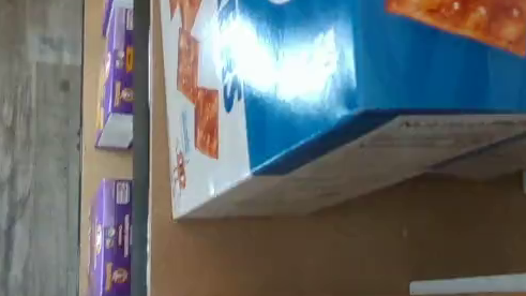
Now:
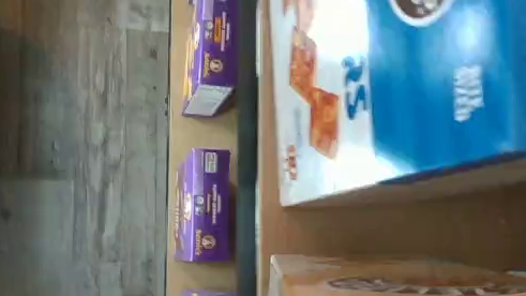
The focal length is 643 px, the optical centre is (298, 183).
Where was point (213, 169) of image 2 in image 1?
[125, 200]
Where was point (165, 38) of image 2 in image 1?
[78, 71]
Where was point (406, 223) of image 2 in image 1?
[307, 235]
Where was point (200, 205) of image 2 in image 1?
[111, 237]
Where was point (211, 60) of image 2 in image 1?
[122, 89]
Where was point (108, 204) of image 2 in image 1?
[15, 242]
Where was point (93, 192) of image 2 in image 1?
out of view
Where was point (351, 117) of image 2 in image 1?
[228, 110]
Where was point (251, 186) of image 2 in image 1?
[145, 201]
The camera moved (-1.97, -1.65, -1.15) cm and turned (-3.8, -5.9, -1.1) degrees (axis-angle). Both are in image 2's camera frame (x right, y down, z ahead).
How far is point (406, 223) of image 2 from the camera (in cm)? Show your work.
Same point in image 1: (307, 235)
Lens distortion: small
With the camera's turn undone = (307, 235) rotated by (3.8, 5.9, 1.1) degrees = (373, 193)
Disparity in x = 373 − 406 = -33 px
Pixels from centre = 373 − 298 = 75 px
Depth = (focal length × move right − pixels from centre × move ahead) ÷ disparity = (643 × (-1.97) − 75 × (-1.15)) ÷ (-33) = (-1266.71 − (-86.25)) ÷ (-33) = -1180.46 ÷ (-33) = 35.8 cm
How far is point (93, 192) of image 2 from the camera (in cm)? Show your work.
Same point in image 1: out of view, so can't triangulate
Estimated depth ≈ 101.0 cm
